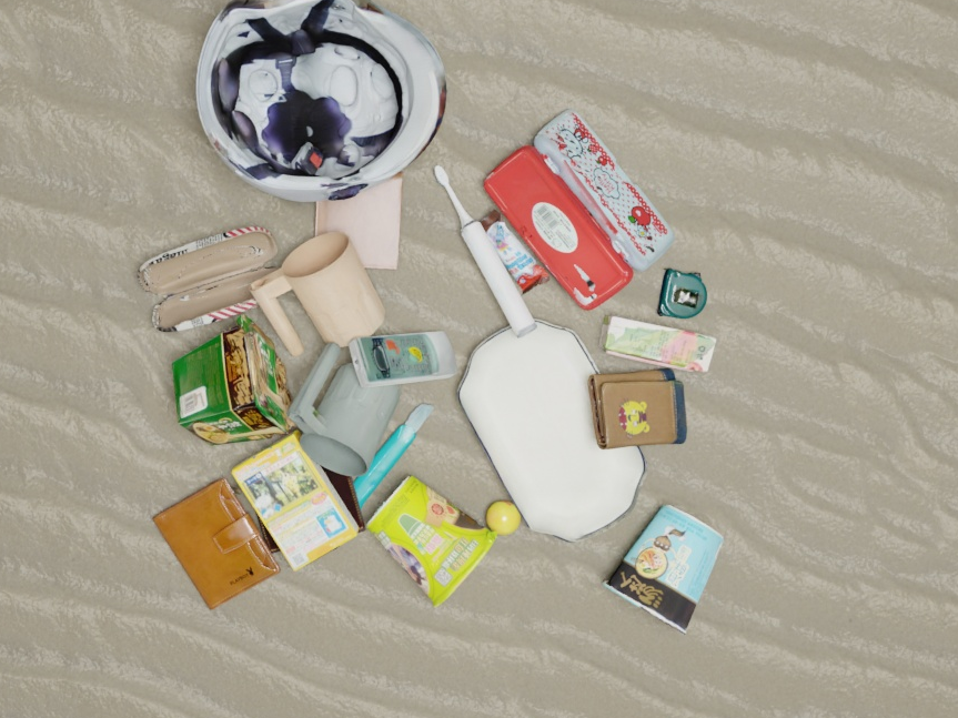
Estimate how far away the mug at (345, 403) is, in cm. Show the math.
Edge pixels: (396, 385), (346, 475)
Real size ≈ 11.6 cm
Apparent size = √((396 - 346)² + (475 - 385)²) = 103 px
Focal length ≈ 1020 px
Distance = focal length × real size / apparent size = 1020 × 11.6 / 103 = 114.9 cm
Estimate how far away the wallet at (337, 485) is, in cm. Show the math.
Edge pixels: (261, 527), (360, 505)
Real size ≈ 11.9 cm
Apparent size = √((360 - 261)² + (527 - 505)²) = 101 px
Distance = focal length × real size / apparent size = 1020 × 11.9 / 101 = 120.2 cm
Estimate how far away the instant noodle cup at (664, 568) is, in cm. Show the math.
Edge pixels: (697, 518), (643, 609)
Real size ≈ 12.2 cm
Apparent size = √((697 - 643)² + (609 - 518)²) = 106 px
Distance = focal length × real size / apparent size = 1020 × 12.2 / 106 = 117.4 cm
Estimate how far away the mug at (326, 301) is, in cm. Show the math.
Edge pixels: (294, 248), (346, 345)
Real size ≈ 12.3 cm
Apparent size = √((346 - 294)² + (345 - 248)²) = 110 px
Distance = focal length × real size / apparent size = 1020 × 12.3 / 110 = 114.1 cm
